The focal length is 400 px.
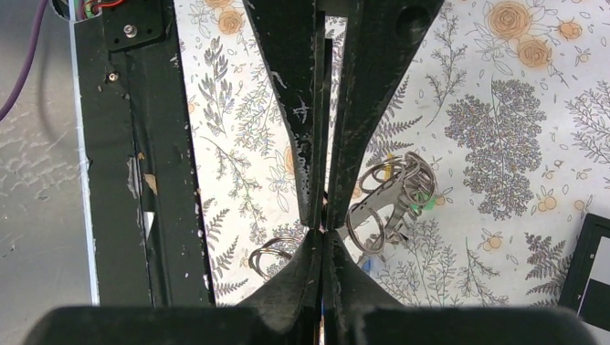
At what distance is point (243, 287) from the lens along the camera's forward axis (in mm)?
384

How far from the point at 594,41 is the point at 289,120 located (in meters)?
0.380

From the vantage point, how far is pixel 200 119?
1.396 ft

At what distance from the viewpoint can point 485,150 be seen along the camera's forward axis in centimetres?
35.9

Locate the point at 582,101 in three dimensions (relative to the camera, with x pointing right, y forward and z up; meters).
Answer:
(0.253, 0.348, 0.065)

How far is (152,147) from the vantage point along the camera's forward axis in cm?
43.1

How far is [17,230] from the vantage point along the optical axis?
0.446 meters

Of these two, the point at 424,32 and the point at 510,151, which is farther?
the point at 510,151

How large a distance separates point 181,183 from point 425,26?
363 millimetres

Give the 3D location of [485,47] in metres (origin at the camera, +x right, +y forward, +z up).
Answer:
(0.174, 0.375, 0.121)

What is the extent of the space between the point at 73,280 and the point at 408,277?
1.133ft

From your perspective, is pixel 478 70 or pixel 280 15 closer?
pixel 280 15

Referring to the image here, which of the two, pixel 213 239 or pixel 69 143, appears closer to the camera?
pixel 213 239

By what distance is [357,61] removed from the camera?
3.94 inches

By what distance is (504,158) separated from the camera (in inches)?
13.93

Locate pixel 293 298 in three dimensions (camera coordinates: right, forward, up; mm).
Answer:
(-2, 82, -26)

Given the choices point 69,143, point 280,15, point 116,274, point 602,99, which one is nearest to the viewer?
point 280,15

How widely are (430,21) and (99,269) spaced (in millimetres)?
427

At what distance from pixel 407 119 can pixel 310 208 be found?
27.0 cm

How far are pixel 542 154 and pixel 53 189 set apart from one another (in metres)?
0.503

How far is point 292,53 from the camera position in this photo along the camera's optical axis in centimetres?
10.0

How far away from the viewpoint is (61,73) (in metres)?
0.471

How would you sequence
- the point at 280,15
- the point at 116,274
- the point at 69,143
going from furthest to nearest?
1. the point at 69,143
2. the point at 116,274
3. the point at 280,15
